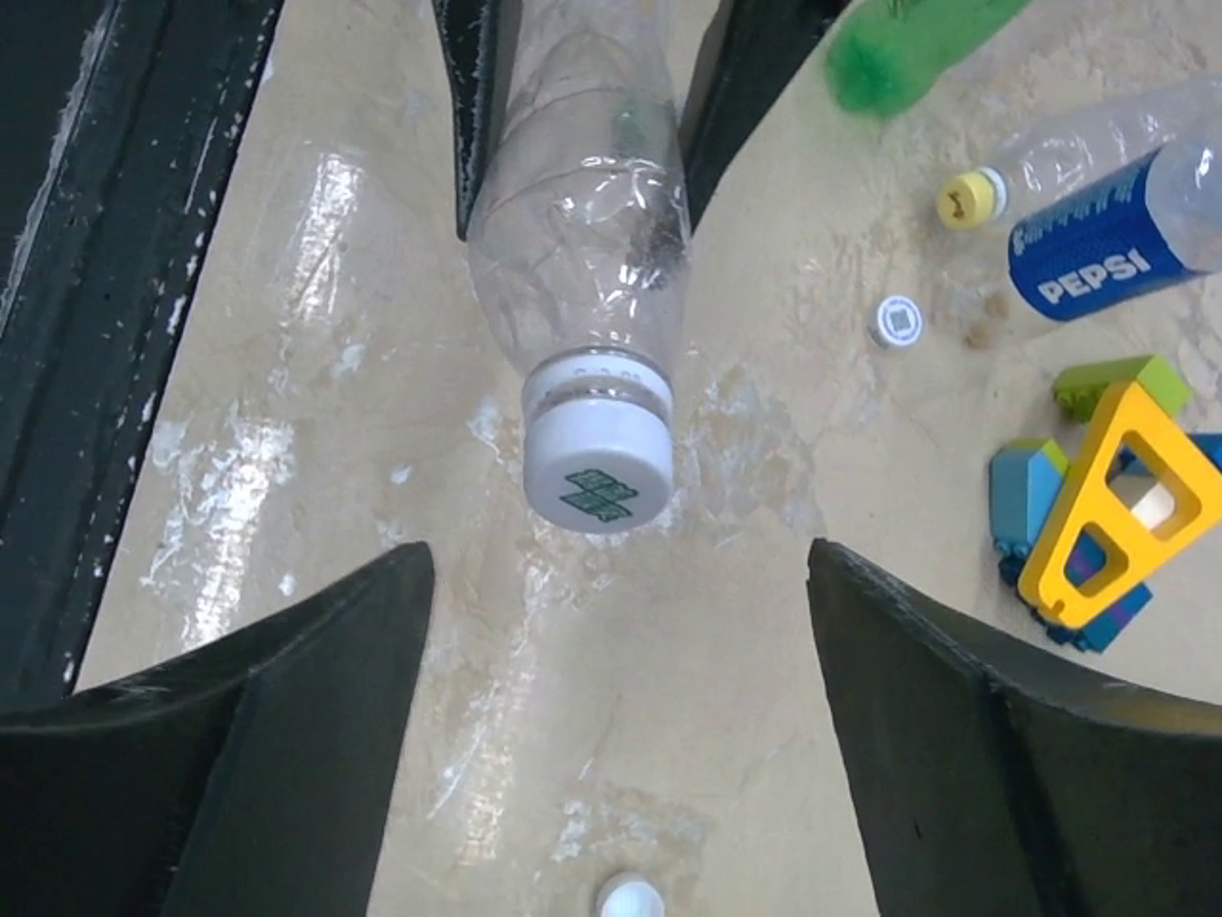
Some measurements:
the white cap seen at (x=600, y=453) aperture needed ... 28 mm
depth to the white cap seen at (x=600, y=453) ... 140 mm
